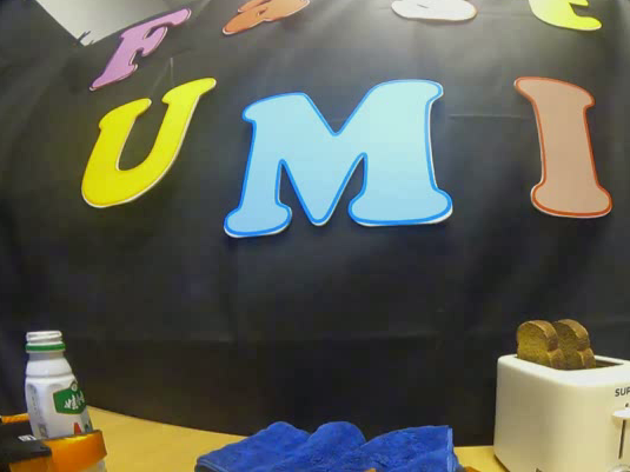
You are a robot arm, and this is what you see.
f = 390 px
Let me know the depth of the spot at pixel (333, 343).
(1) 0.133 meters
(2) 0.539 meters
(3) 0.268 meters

(2)

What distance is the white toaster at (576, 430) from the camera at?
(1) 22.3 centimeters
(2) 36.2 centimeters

(1)

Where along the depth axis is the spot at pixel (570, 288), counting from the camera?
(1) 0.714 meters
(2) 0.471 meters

(2)

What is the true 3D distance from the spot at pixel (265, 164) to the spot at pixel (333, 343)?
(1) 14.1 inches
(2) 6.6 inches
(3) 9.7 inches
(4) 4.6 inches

(1)

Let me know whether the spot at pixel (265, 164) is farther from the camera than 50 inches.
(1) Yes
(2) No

(2)

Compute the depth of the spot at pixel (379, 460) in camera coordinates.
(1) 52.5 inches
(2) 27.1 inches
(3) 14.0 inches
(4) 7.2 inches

(3)

